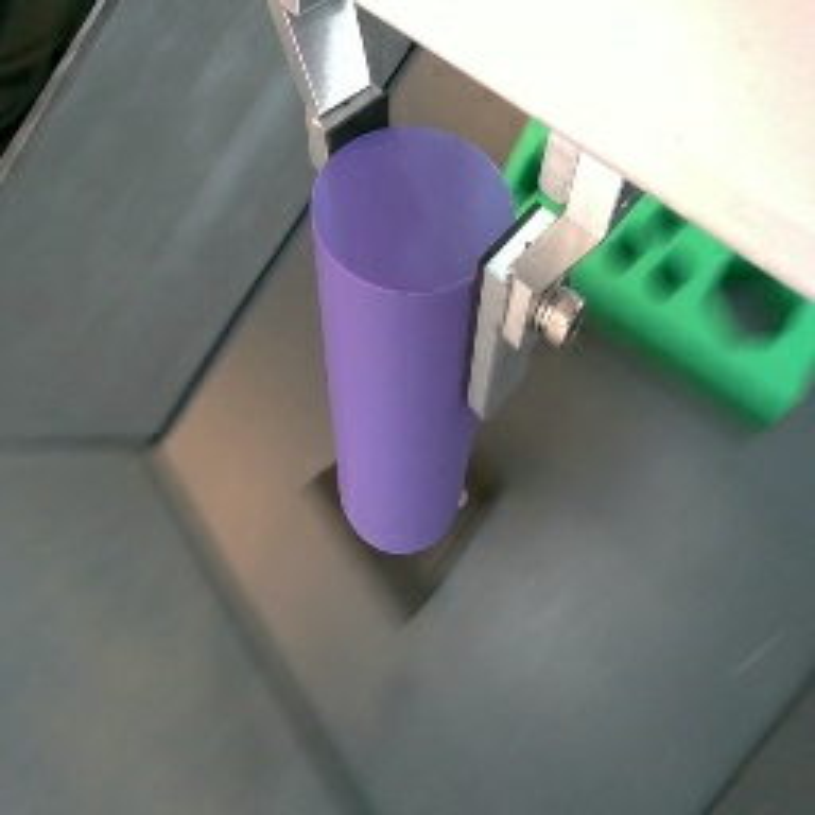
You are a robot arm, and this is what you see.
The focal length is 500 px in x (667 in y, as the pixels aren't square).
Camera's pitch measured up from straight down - 21 degrees
